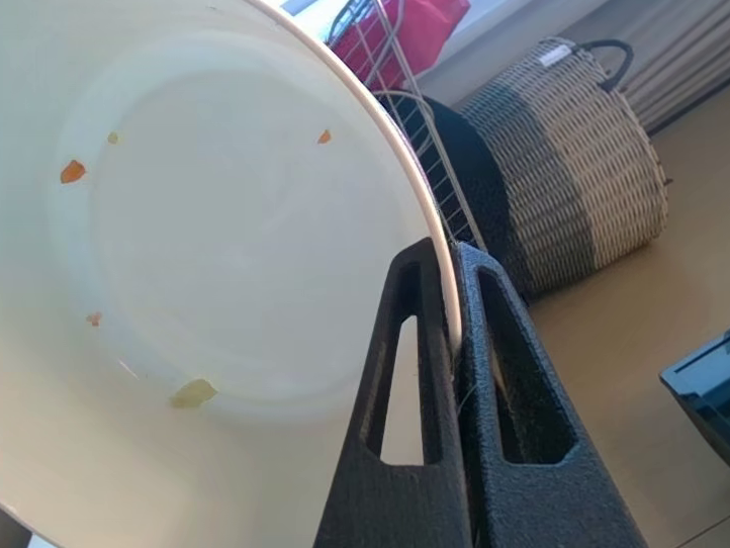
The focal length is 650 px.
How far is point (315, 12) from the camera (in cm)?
138.4
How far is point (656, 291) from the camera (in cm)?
104.3
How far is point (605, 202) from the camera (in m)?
1.036
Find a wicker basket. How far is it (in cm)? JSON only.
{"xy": [550, 114], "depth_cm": 104.0}
